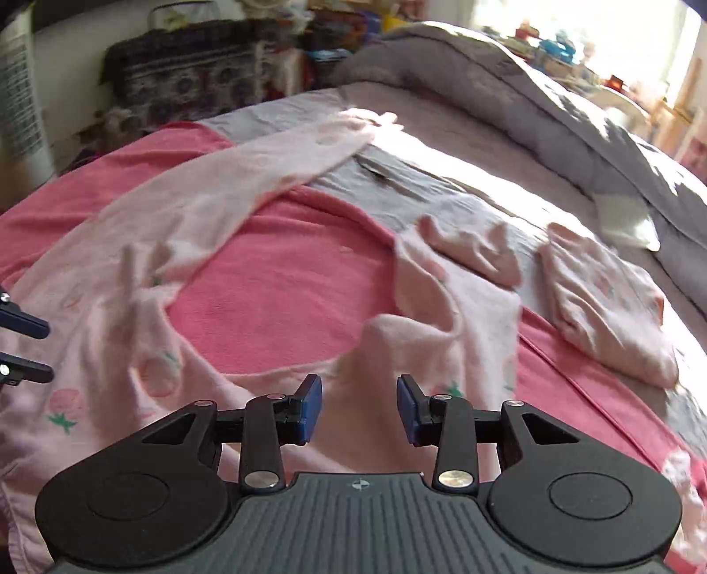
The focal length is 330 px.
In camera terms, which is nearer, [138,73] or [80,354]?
[80,354]

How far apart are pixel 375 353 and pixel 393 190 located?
0.890 feet

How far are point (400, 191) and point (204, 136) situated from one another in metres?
0.309

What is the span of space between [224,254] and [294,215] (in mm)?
90

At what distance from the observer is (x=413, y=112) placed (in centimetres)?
64.8

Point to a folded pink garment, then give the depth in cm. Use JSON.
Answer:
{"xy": [606, 300], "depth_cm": 32.2}

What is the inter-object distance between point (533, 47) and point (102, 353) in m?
2.922

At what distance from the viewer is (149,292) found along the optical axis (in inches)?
8.73

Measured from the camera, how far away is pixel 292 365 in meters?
0.231

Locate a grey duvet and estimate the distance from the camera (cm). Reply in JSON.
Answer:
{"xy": [507, 88], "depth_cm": 61.0}

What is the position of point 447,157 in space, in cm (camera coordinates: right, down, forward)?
(15.2, -25.4, 52.5)

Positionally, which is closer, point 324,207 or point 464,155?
point 324,207

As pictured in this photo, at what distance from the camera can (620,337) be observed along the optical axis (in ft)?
0.950

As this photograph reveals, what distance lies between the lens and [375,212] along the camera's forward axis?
377mm

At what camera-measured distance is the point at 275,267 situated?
289 millimetres

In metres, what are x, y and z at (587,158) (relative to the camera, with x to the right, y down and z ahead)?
(0.506, -0.321, 0.554)

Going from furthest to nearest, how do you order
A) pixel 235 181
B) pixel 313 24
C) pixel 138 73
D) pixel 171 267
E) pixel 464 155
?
pixel 313 24
pixel 138 73
pixel 464 155
pixel 235 181
pixel 171 267

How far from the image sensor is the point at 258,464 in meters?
0.060

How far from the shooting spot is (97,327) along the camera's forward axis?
197 millimetres
